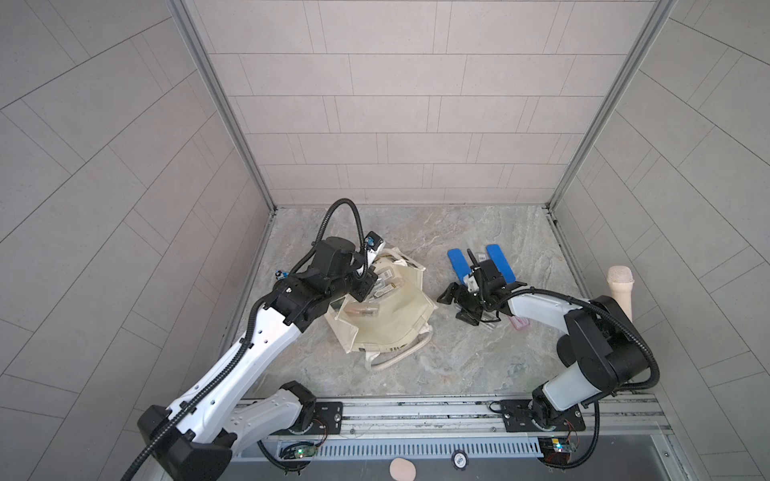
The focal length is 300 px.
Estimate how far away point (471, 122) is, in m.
0.974
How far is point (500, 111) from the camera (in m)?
0.950
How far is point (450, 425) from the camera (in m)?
0.727
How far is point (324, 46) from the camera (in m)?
0.802
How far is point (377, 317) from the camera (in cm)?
86.8
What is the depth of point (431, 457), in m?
0.688
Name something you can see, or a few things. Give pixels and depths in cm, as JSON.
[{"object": "clear case with pink compass", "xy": [353, 310], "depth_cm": 88.2}, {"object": "cream canvas tote bag", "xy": [392, 324], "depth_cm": 83.2}, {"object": "pink plastic case", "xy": [517, 322], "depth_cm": 88.1}, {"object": "aluminium rail frame", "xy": [466, 429], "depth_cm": 72.5}, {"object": "round black white button", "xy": [458, 458], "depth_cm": 68.2}, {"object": "beige microphone on stand", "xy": [620, 279], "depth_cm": 64.0}]
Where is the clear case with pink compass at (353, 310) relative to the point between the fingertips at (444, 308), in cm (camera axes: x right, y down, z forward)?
-27.6, 0.1, -1.9
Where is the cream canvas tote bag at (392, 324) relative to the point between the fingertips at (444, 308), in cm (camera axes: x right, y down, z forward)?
-15.8, 2.9, -6.9
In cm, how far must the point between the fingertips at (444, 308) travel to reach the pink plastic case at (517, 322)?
21.9
